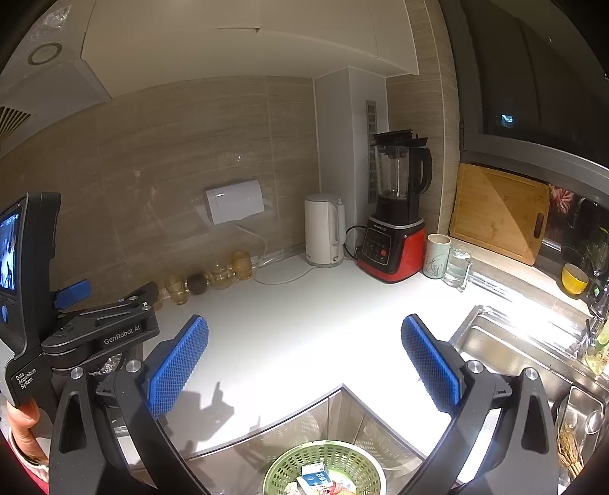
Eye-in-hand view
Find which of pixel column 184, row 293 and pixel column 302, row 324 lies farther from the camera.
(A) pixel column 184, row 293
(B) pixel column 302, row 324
A
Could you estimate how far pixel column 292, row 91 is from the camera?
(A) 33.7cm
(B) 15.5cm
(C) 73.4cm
C
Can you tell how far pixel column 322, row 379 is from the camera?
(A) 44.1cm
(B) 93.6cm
A
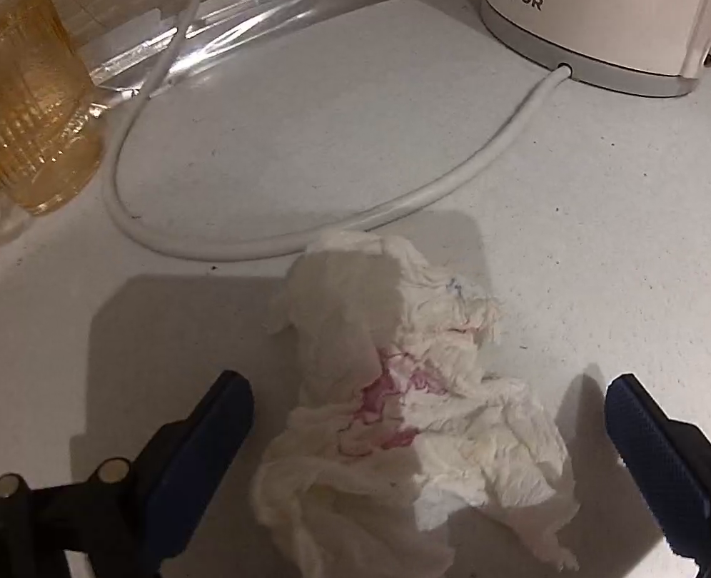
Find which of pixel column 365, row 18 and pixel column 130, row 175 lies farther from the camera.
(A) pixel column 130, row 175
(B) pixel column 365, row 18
B
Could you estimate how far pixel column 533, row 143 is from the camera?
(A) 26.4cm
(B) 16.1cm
B
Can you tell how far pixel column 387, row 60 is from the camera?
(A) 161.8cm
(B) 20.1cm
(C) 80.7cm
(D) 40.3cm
B
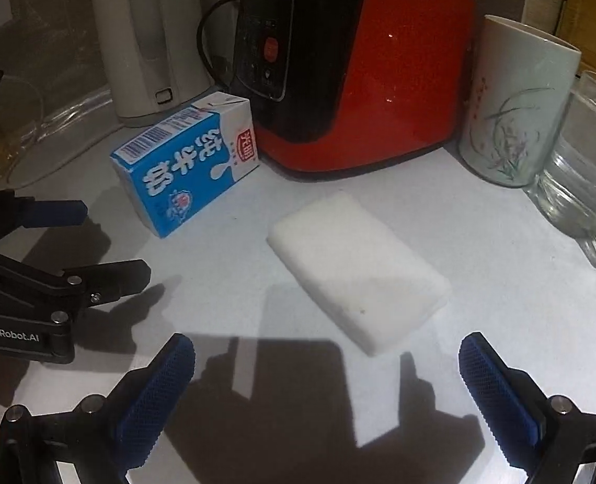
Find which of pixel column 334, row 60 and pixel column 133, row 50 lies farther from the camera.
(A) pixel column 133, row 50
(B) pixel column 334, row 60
A
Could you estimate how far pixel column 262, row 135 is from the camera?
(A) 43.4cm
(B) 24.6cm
B
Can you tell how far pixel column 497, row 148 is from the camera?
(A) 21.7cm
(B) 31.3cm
A
